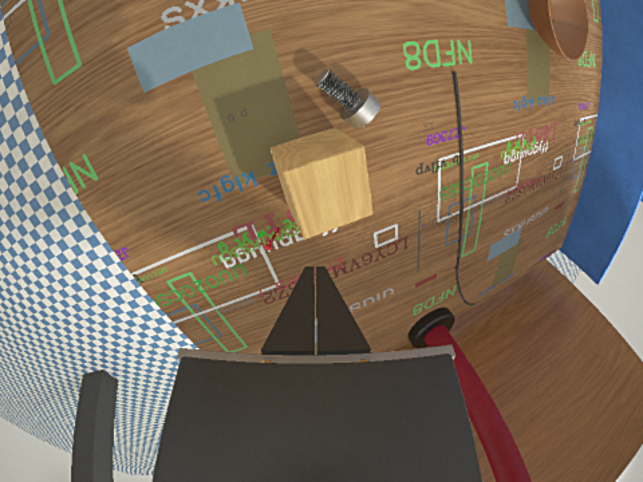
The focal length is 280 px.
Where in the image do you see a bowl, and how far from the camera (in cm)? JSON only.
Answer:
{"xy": [549, 32], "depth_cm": 16.2}

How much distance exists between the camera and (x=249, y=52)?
0.160 m

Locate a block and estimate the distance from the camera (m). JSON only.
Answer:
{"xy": [323, 181], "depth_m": 0.176}

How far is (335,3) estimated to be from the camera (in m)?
0.153

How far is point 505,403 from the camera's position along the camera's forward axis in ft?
1.288

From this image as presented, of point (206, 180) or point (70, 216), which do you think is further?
point (70, 216)

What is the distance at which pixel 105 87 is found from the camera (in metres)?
0.135

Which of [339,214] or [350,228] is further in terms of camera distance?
[350,228]

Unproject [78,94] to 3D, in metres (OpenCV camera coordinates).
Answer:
(-0.173, -0.106, 0.128)

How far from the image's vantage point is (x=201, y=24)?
13.7 centimetres

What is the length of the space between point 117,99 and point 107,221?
10.3 cm

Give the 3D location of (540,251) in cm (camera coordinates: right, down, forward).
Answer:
(47.3, 2.1, 48.0)

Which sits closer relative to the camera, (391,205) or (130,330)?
(391,205)

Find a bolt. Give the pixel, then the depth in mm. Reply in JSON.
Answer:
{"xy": [350, 99], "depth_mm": 182}

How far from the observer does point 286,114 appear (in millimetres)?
195

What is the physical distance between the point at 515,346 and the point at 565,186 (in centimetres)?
34.1

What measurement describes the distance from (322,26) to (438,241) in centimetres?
27.4

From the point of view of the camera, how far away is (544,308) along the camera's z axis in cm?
51.0

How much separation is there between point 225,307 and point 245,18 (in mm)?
269

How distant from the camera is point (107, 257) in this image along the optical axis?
3.148 ft
